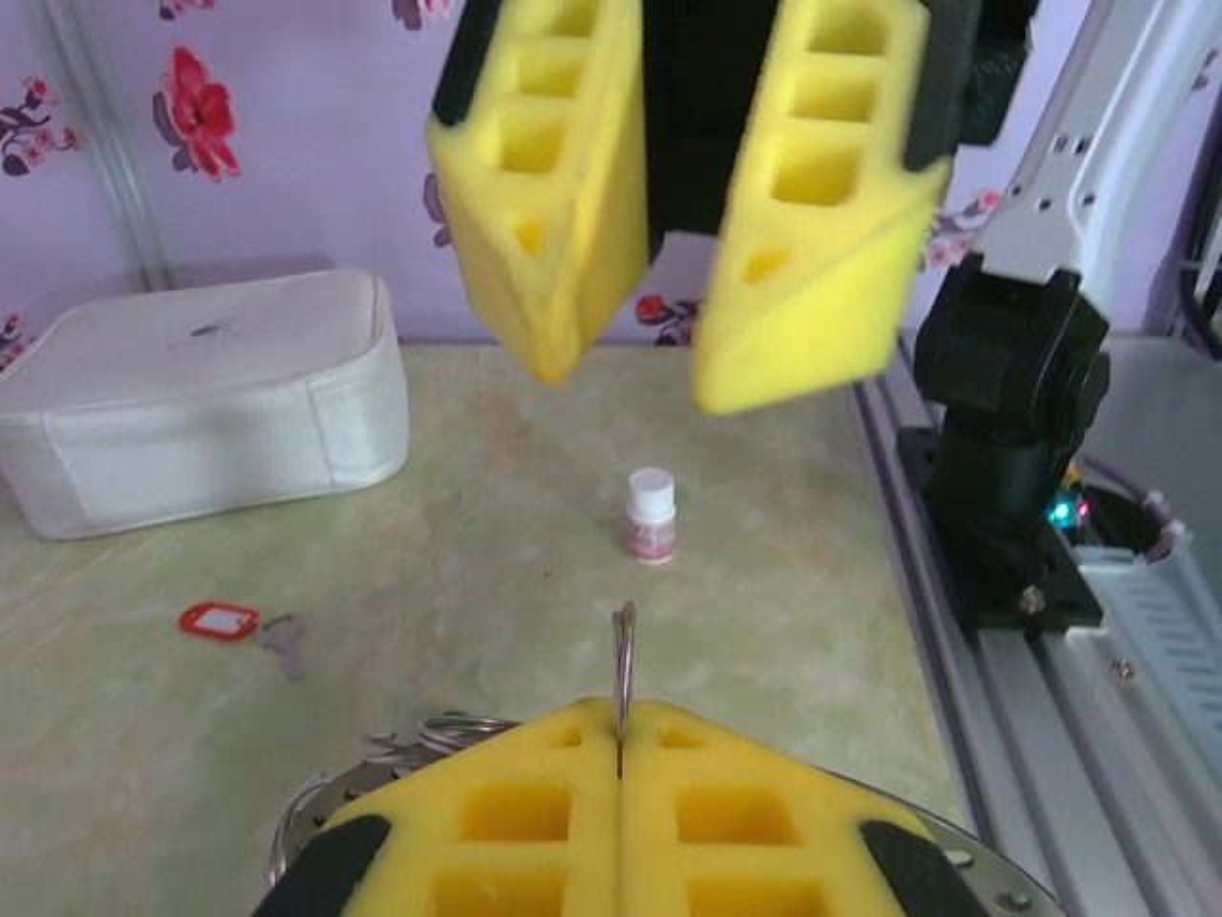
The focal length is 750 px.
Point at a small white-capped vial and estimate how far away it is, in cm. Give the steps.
Pixel: (652, 501)
Edges: (651, 469), (651, 562)
Apparent size = 562 - 469 = 93 px
True size ≈ 5.5 cm
Distance = focal length · true size / apparent size = 750 · 5.5 / 93 = 44.4 cm
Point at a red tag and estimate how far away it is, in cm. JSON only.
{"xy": [210, 619], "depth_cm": 41.3}
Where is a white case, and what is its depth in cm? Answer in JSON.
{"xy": [184, 402], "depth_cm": 46.5}
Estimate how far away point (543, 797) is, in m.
0.071
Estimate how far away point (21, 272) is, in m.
0.671
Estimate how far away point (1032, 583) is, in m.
0.388
